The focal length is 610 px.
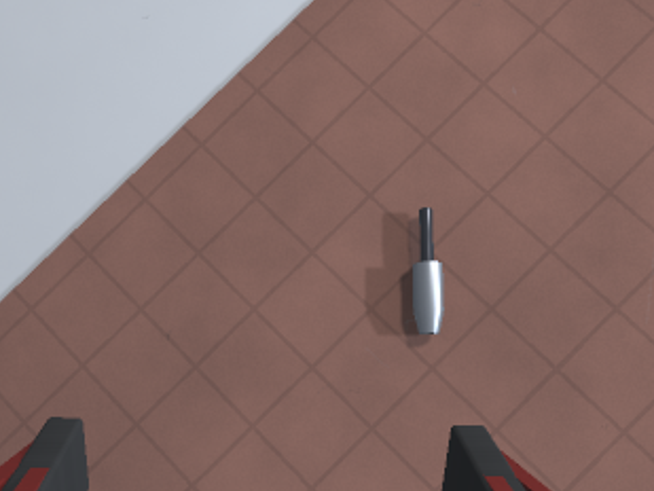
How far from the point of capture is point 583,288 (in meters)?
0.197

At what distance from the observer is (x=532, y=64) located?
0.216 m

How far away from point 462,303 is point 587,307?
3.8cm

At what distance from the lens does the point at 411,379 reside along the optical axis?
0.622 feet

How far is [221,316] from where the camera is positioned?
0.194 meters

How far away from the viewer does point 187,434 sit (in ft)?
0.604

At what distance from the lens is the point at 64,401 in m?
0.186

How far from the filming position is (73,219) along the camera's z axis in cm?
20.3

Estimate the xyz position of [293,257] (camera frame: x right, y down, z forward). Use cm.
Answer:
(-1.1, 0.5, 19.9)

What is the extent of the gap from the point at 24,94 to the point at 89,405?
0.112m

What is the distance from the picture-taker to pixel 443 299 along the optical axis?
0.622ft

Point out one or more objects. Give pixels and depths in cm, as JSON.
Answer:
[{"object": "plug", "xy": [428, 280], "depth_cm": 18.8}]

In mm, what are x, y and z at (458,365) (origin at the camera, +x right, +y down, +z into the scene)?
(40, 38, 191)
